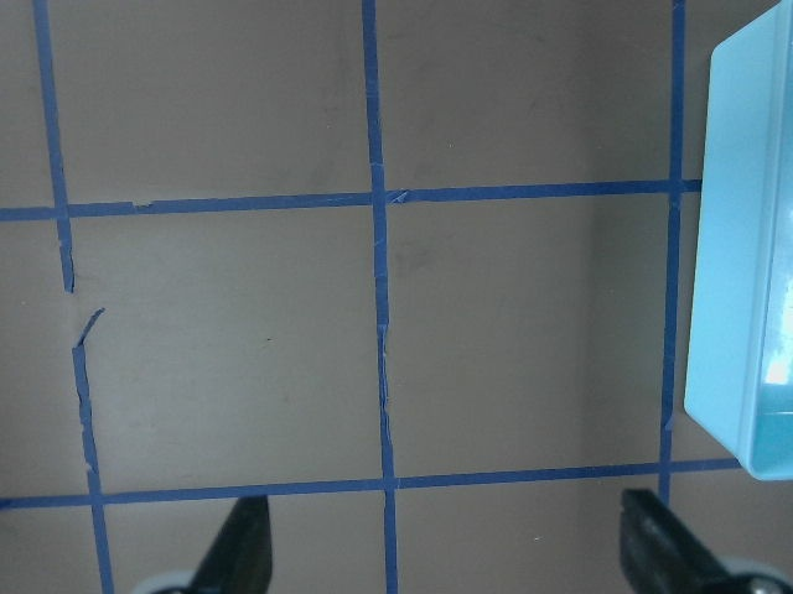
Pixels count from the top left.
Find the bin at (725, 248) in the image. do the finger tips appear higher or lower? lower
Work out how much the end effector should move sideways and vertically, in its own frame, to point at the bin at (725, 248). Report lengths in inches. right: 8.9 in, up: 2.5 in
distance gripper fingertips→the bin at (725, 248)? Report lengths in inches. 14.2 in
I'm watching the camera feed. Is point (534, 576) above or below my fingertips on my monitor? below
